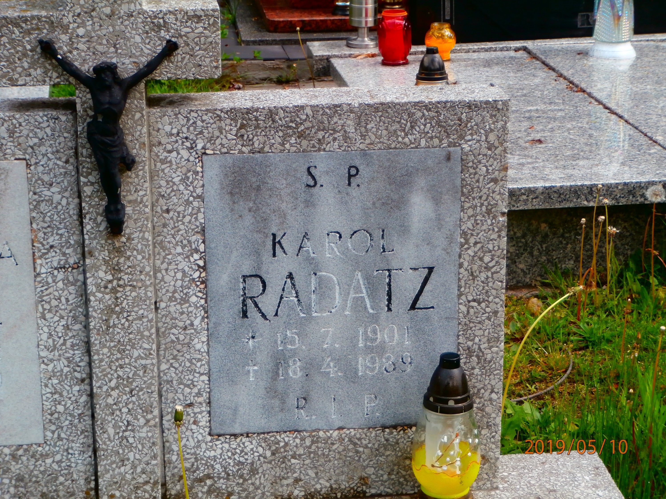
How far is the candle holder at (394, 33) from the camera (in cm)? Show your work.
Endpoints: (394, 8), (394, 65)
Physical span ≈ 17.1 cm
Span in the image = 65 − 8 = 57 px
Focal length ≈ 1650 px
Distance = focal length × physical span / span in the image = 1650 × 17.1 / 57 = 495.0 cm
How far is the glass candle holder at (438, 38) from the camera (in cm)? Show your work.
Endpoints: (443, 22), (443, 60)
Physical span ≈ 11.6 cm
Span in the image = 60 − 22 = 38 px
Distance = focal length × physical span / span in the image = 1650 × 11.6 / 38 = 503.7 cm
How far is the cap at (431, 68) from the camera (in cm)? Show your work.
Endpoints: (431, 46), (431, 84)
Physical span ≈ 9.6 cm
Span in the image = 84 − 46 = 38 px
Distance = focal length × physical span / span in the image = 1650 × 9.6 / 38 = 416.8 cm
